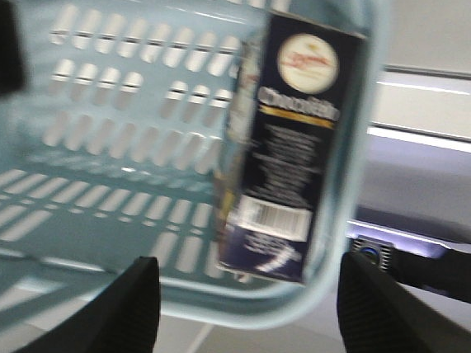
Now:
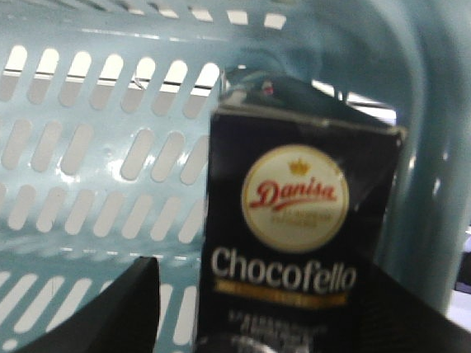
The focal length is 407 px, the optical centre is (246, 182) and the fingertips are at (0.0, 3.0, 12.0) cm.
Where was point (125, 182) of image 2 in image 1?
[163, 120]
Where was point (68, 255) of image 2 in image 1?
[128, 177]
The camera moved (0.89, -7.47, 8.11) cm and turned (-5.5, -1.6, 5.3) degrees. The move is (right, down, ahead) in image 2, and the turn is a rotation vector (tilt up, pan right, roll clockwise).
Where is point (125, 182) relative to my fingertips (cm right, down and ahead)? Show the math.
Same point in image 1: (163, 120)
Lens distortion: small
With the camera's turn undone = (163, 120) rotated by (5.5, 1.6, -5.3) degrees = (166, 87)
Shift in y = 87 - 182 = -95 px
Pixels from centre = 87 - 182 = -95 px
Depth = (focal length * move down - pixels from centre * move ahead) / shift = (407 * (-7.47) - (-95) * 8.11) / (-95) = (-3040.29 - (-770.45)) / (-95) = -2269.84 / (-95) = 23.9 cm
Right of the camera = (x - centre x) * depth / focal length = (125 - 246) * 23.9 / 407 = -7.1 cm
Down from the camera = (y - centre y) * depth / focal length = (182 - 182) * 23.9 / 407 = 0.0 cm
From the fingertips = (right, down, depth) - fingertips = (-7.1, 0.0, 23.9) - (0.0, 3.0, 12.0) = (-7.1, -3.0, 11.9) cm
Between the fingers? no
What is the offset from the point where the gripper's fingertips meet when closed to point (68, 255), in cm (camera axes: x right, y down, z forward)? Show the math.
Same point in image 1: (128, 177)
Lens distortion: small
With the camera's turn undone = (128, 177) rotated by (5.5, 1.6, -5.3) degrees = (138, 148)
Shift in y = 148 - 255 = -107 px
Pixels from centre = 148 - 182 = -34 px
Depth = (focal length * move down - pixels from centre * move ahead) / shift = (407 * (-7.47) - (-34) * 8.11) / (-107) = (-3040.29 - (-275.74)) / (-107) = -2764.55 / (-107) = 25.8 cm
Right of the camera = (x - centre x) * depth / focal length = (68 - 246) * 25.8 / 407 = -11.3 cm
Down from the camera = (y - centre y) * depth / focal length = (255 - 182) * 25.8 / 407 = 4.6 cm
From the fingertips = (right, down, depth) - fingertips = (-11.3, 4.6, 25.8) - (0.0, 3.0, 12.0) = (-11.3, 1.6, 13.8) cm
Between the fingers? no
